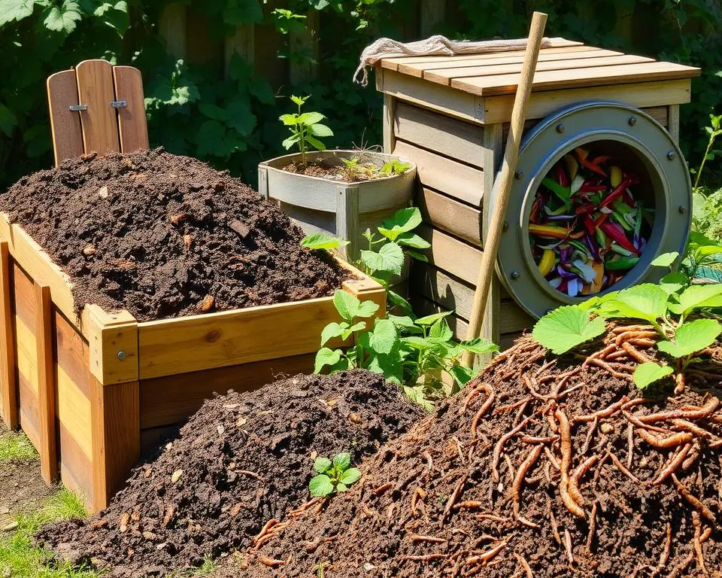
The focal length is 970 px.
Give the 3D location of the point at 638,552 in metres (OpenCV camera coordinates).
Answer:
(0.60, 0.56, 2.09)

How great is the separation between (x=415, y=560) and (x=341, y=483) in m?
0.48

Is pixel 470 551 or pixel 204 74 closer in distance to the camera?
pixel 470 551

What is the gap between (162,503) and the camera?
9.39ft

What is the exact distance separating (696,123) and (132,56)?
3944 mm

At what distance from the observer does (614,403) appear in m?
2.24

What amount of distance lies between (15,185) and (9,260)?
35cm

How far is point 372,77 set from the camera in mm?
5895

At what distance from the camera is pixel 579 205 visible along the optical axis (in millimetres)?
3959

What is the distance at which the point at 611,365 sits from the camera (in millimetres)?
2312

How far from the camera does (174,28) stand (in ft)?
17.5

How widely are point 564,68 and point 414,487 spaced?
216 centimetres

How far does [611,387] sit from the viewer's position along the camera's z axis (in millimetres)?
2271

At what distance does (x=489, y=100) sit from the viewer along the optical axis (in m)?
3.56

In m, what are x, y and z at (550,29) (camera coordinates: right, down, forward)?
(1.22, -1.67, 6.27)

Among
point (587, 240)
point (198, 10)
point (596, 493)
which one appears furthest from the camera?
point (198, 10)

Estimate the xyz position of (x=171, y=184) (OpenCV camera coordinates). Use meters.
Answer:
(-0.69, -0.38, 3.53)

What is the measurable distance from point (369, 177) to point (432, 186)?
10.6 inches

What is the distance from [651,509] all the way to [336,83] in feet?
13.5

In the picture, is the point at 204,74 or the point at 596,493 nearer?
the point at 596,493

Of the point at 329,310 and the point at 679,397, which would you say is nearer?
the point at 679,397

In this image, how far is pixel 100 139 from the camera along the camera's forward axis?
422 centimetres

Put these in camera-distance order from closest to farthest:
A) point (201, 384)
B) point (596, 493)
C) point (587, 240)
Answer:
point (596, 493), point (201, 384), point (587, 240)
